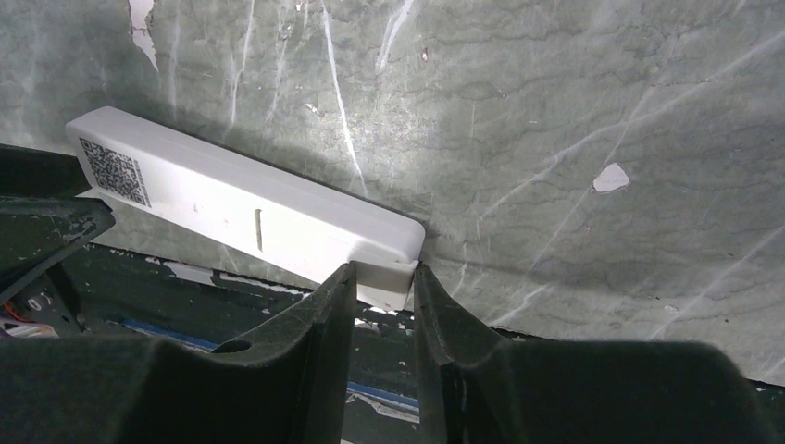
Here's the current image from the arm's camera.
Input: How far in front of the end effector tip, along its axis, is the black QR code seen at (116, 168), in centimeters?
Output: around 3.6 cm
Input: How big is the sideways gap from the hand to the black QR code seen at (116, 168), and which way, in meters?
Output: 0.108 m to the left
